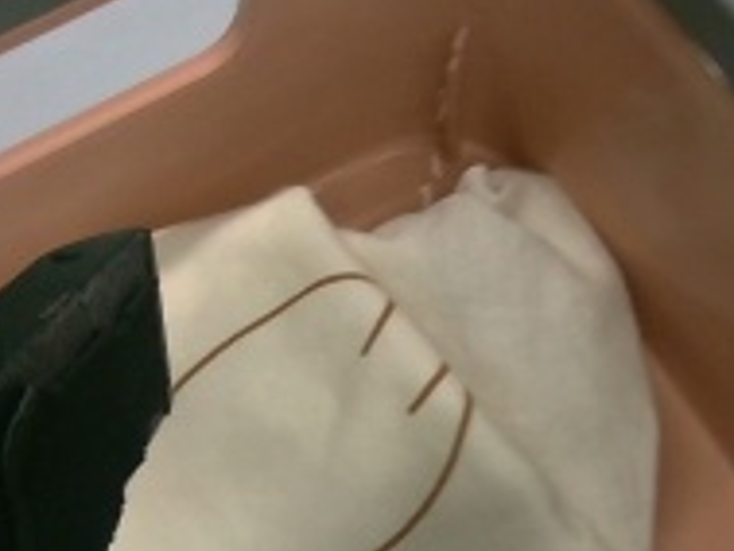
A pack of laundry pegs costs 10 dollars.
Looking at this photo, what's the depth of the spot at x=382, y=17?
The scene depth at the spot at x=382, y=17 is 17.5 centimetres.

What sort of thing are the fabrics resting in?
an orange-brown plastic bin or basket

Distance of the spot at pixel x=200, y=296 from the lens?
From the viewpoint of this photo, the spot at pixel x=200, y=296 is 16.5 centimetres away.

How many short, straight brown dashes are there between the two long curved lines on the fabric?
two

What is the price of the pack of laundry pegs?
10 dollars

Is it the cloth at x=401, y=498 or the spot at pixel x=106, y=296 that's closer to the camera?
Comparing the cloth at x=401, y=498 and the spot at pixel x=106, y=296, the smaller distance from the camera belongs to the spot at pixel x=106, y=296.

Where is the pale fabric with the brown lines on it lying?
in the orange-brown container

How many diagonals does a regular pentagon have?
five

